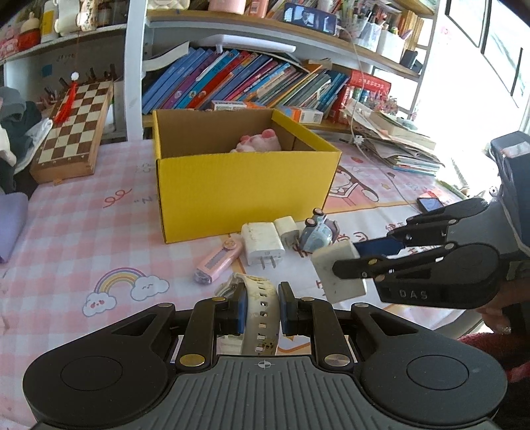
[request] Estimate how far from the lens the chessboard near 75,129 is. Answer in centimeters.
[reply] about 36.6 centimeters
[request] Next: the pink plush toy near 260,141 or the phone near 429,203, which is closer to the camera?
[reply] the pink plush toy
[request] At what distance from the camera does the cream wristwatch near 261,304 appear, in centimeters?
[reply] about 11.6 centimeters
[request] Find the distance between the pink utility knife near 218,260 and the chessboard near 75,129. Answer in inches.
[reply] about 16.8 inches
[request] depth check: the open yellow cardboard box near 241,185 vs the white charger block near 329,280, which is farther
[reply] the open yellow cardboard box
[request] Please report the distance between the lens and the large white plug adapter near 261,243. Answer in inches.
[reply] about 11.5 inches
